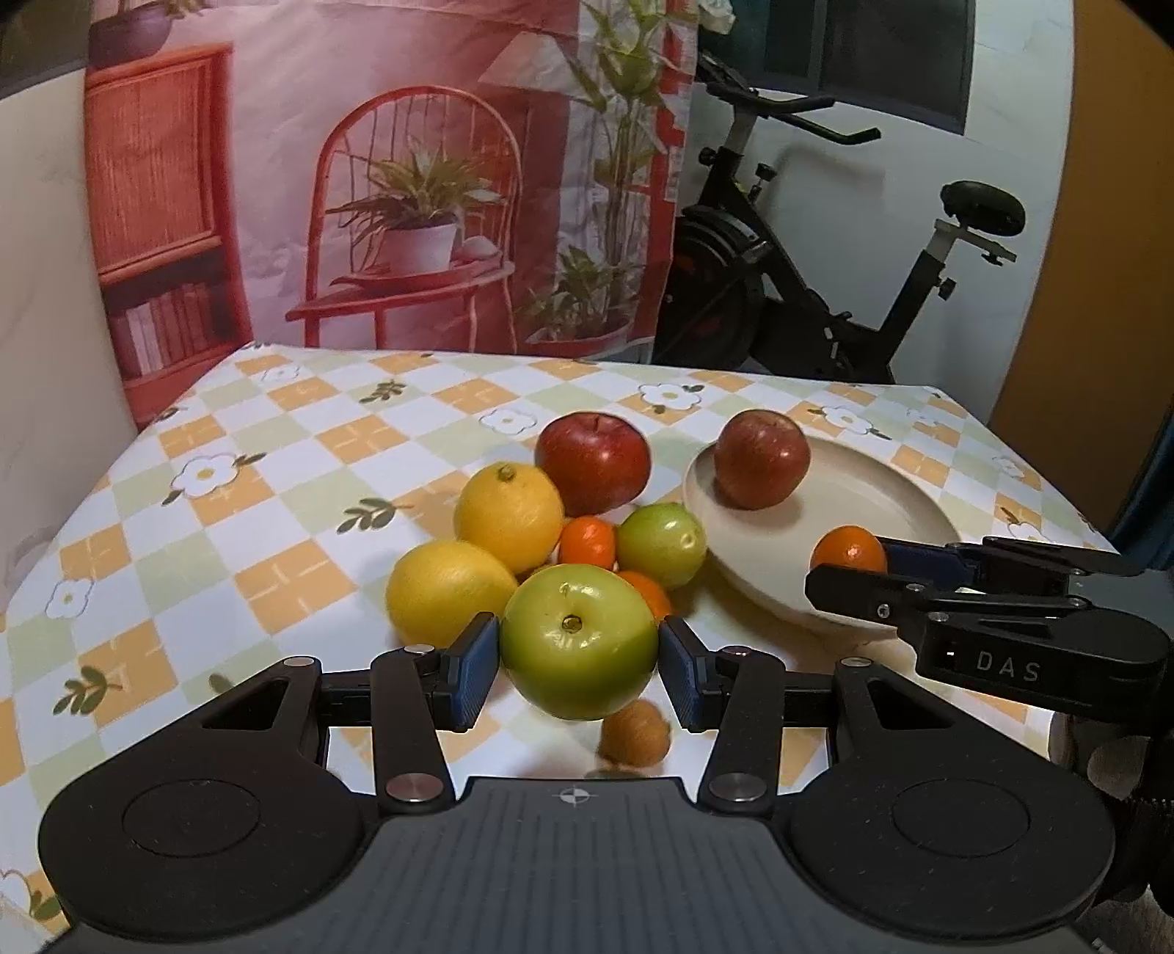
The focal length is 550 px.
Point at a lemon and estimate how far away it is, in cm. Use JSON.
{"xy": [446, 581], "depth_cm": 21.3}
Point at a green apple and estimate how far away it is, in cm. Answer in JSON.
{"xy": [577, 627], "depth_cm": 14.6}
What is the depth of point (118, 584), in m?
0.239
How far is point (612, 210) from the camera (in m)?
1.104
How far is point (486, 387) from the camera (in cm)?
47.0
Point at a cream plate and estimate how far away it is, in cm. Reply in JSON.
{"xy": [760, 548], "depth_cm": 31.7}
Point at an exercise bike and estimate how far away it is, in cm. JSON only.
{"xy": [719, 319], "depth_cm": 138.7}
